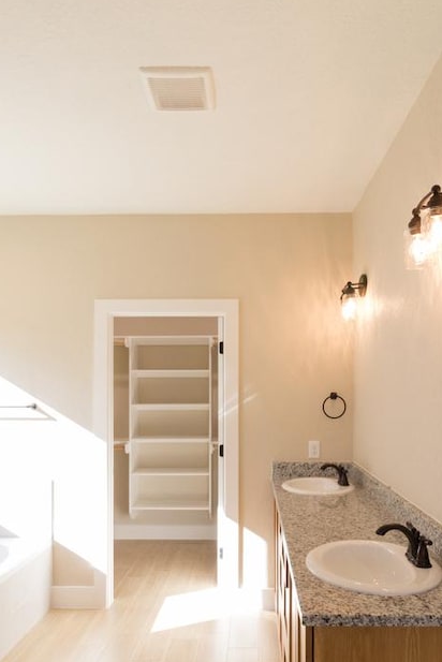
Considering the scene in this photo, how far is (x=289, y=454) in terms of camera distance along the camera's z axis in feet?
13.3

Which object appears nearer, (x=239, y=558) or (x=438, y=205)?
(x=438, y=205)

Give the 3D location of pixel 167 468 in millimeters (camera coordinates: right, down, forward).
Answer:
(-529, 1371, 5811)

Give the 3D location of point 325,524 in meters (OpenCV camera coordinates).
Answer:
(0.46, 0.85, 2.56)

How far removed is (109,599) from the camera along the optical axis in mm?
3939

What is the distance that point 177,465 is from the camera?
5.87m

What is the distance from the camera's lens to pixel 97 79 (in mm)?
2473

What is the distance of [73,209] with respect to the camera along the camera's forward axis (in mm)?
4093

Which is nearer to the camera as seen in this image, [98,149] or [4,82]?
[4,82]

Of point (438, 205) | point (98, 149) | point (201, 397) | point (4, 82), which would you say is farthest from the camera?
point (201, 397)

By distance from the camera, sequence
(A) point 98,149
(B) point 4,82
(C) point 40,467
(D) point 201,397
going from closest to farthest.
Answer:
(B) point 4,82 < (A) point 98,149 < (C) point 40,467 < (D) point 201,397

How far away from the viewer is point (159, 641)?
10.9 ft

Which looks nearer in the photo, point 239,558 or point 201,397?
point 239,558

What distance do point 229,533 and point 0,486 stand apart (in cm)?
158

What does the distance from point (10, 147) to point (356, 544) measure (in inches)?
99.0

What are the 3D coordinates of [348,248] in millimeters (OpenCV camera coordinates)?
(863, -550, 4202)

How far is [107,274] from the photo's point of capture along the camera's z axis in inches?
164

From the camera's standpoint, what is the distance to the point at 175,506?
5.35 meters

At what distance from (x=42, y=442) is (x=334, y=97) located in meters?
2.77

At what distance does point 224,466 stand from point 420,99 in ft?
8.21

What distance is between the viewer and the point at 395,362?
2920 millimetres

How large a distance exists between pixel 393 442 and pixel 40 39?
2282mm

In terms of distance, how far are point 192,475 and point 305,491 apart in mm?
2611
